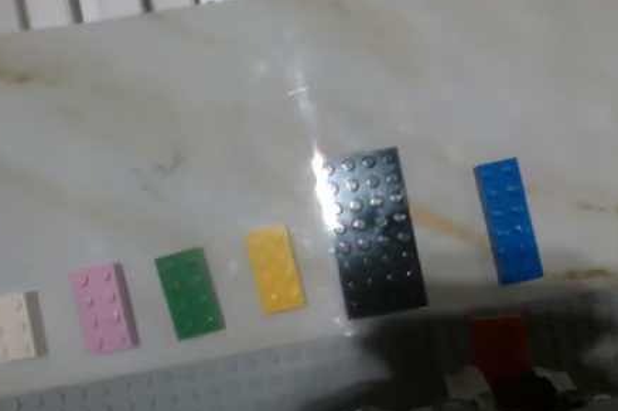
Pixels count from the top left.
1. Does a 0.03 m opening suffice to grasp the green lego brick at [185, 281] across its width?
Yes.
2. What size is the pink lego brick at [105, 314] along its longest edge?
Approx. 0.031 m.
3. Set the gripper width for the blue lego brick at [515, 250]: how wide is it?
Approx. 0.016 m.
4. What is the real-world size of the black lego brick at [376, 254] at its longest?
Approx. 0.063 m.
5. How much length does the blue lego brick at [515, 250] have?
Approx. 0.047 m.
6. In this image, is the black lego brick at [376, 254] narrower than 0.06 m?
Yes.
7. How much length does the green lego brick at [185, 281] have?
Approx. 0.031 m.
